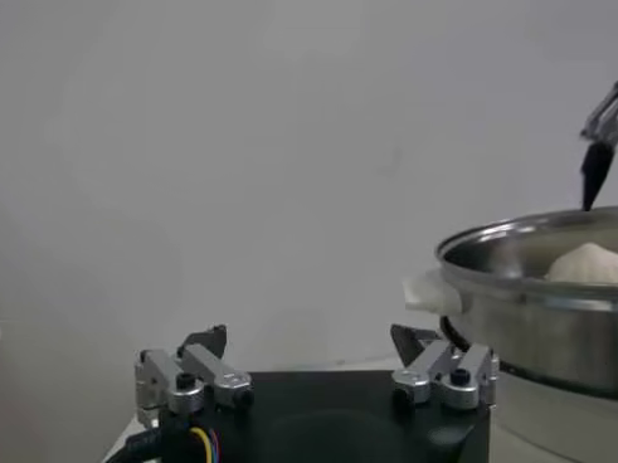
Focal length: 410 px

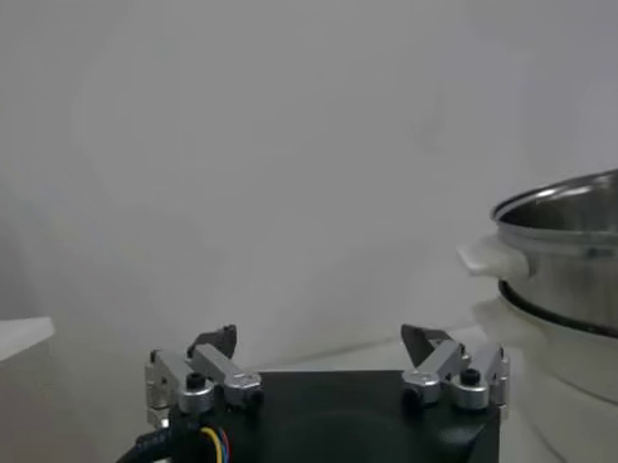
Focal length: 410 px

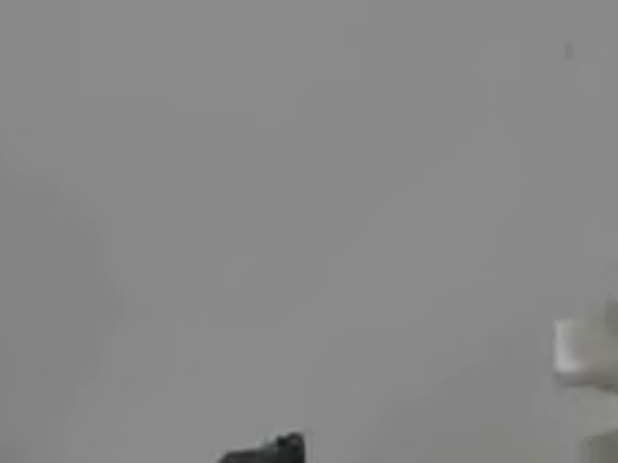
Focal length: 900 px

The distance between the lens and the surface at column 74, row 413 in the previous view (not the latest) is 734 mm.
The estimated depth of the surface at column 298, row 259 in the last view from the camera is 678 mm.
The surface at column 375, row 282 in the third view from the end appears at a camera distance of 669 mm.
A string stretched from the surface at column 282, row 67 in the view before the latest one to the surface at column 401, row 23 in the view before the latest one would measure 183 mm.
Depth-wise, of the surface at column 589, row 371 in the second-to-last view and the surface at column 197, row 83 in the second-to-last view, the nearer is the surface at column 589, row 371 in the second-to-last view.
